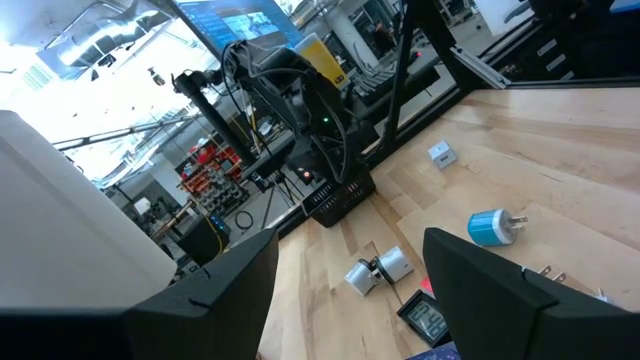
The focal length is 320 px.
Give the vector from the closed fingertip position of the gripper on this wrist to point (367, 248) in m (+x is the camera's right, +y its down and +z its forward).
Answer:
(0.057, 0.079, 0.375)

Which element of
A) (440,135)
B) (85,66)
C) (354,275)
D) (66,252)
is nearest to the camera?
(66,252)

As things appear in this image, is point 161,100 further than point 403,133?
Yes

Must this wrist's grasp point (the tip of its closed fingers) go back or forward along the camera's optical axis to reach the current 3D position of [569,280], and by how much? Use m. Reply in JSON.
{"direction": "forward", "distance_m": 0.136}

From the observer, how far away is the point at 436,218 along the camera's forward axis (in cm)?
42.8

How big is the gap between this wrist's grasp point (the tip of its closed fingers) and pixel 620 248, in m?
0.251

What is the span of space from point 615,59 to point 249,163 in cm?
106.1

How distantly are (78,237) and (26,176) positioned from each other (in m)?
0.072

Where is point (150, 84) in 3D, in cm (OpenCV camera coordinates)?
(-200.5, -115.0, 374.3)

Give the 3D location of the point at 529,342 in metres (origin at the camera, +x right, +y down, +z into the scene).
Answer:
(0.039, 0.030, 0.060)

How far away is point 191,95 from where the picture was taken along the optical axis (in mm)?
1127

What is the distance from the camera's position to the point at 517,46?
2.298 ft

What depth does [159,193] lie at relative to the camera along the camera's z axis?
397.9 centimetres

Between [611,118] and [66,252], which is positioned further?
[611,118]

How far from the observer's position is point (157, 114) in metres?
3.836

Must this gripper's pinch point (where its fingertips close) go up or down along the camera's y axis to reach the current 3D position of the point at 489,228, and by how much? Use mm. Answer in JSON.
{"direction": "down", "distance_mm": 25}

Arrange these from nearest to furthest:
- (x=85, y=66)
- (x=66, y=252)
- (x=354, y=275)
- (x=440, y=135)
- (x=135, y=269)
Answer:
(x=66, y=252) → (x=135, y=269) → (x=354, y=275) → (x=440, y=135) → (x=85, y=66)

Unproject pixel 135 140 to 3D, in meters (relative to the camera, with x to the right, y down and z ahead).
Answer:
(-2.227, -0.509, 3.827)

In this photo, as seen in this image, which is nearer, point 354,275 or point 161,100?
point 354,275

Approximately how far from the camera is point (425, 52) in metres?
1.036

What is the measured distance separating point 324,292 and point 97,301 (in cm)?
27.5

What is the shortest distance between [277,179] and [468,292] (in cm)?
115.2

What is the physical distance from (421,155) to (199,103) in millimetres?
835

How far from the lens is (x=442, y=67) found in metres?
1.002

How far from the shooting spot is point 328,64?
109.6cm

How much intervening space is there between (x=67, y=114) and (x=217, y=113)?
3448 millimetres

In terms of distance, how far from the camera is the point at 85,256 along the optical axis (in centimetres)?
31.0
